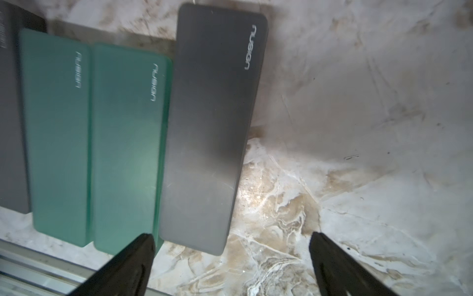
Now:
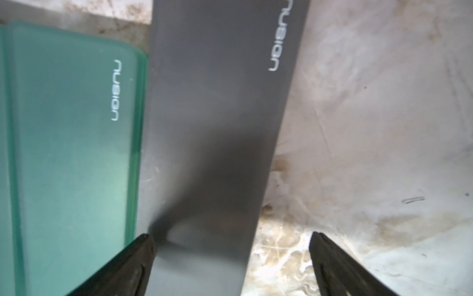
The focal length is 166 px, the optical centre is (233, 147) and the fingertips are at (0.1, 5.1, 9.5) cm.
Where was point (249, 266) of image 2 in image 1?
[239, 208]
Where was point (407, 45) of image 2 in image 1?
[340, 49]
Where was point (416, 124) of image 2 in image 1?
[350, 103]
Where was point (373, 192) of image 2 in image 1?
[323, 152]
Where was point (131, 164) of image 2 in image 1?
[161, 130]
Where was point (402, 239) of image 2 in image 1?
[345, 186]
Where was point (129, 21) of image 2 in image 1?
[159, 38]
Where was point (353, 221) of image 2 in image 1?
[310, 173]
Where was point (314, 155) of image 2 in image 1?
[281, 126]
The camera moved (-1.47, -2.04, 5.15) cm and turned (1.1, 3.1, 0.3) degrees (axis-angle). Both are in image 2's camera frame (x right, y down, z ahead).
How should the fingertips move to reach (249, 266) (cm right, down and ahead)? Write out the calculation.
Same point in image 1: (239, 208)
Lens distortion: small
Without the rotation = (239, 208) rotated by (-1.1, -3.1, -0.3) degrees = (230, 212)
Disparity in y = 212 - 266 = -54 px
Pixels from centre = 212 - 147 = 65 px
Depth = (focal length * move down - pixels from centre * move ahead) / disparity = (166 * (-2.04) - 65 * 5.15) / (-54) = (-338.64 - 334.75) / (-54) = -673.39 / (-54) = 12.5 cm
Right of the camera ~ 1.3 cm
Down from the camera ~ 8.4 cm
Offset = (right, down, depth) - fingertips = (1.3, 8.4, 12.5) - (0.1, 5.1, 9.5) = (1.2, 3.3, 3.0) cm
If I closed now, would that point be between the fingertips? no
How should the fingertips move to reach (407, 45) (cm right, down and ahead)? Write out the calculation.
Same point in image 1: (340, 49)
Lens distortion: small
Without the rotation = (340, 49) rotated by (-1.1, -3.1, -0.3) degrees = (326, 56)
Disparity in x = 326 - 407 = -81 px
Pixels from centre = 326 - 233 = 93 px
Depth = (focal length * move right - pixels from centre * move ahead) / disparity = (166 * (-1.47) - 93 * 5.15) / (-81) = (-244.02 - 478.95) / (-81) = -722.97 / (-81) = 8.9 cm
Right of the camera ~ 9.4 cm
Down from the camera ~ -5.1 cm
Offset = (right, down, depth) - fingertips = (9.4, -5.1, 8.9) - (0.1, 5.1, 9.5) = (9.3, -10.2, -0.6) cm
If I closed now, would that point be between the fingertips? no
